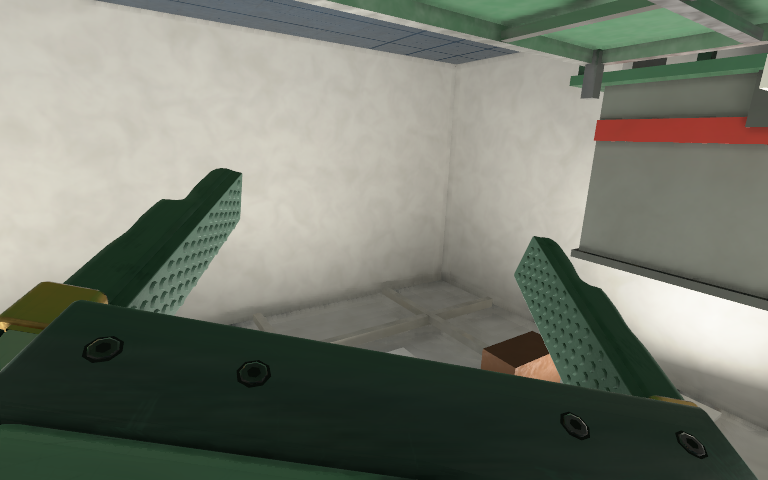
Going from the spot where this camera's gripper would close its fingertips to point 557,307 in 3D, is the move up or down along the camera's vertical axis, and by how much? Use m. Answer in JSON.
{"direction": "down", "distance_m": 0.027}

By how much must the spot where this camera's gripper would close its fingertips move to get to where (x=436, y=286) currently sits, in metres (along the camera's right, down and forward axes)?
(0.925, 0.826, 6.824)

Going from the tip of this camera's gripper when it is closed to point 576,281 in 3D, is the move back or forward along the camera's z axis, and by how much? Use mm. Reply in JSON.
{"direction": "back", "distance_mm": 25}

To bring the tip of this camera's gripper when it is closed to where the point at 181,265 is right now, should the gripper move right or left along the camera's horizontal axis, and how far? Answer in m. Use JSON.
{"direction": "left", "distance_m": 0.053}

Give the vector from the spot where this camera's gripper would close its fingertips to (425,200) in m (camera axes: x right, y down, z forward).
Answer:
(0.701, -0.664, 6.543)

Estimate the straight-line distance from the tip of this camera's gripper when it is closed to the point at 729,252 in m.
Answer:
2.669

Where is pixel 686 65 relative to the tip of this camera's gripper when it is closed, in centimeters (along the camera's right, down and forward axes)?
(156.4, -89.8, 189.3)

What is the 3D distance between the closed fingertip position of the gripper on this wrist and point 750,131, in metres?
2.605

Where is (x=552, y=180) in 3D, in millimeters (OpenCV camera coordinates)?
(2217, -783, 5201)

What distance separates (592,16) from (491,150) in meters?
5.157

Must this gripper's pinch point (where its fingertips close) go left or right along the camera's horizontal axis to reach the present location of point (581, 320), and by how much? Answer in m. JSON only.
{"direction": "right", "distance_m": 0.056}

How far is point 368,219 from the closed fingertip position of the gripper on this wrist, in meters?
6.015

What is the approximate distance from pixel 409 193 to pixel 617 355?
6435mm

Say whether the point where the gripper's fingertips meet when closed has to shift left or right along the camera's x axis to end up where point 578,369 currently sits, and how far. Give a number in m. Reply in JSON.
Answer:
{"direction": "right", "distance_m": 0.053}

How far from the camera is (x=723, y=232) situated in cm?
210.7

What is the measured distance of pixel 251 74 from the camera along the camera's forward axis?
4.772 metres

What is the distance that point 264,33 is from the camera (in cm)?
474.8

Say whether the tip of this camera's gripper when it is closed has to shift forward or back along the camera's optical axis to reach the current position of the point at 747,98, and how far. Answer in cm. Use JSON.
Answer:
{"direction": "forward", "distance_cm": 181.8}

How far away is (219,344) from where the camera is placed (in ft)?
0.197

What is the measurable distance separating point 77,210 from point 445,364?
5212 mm
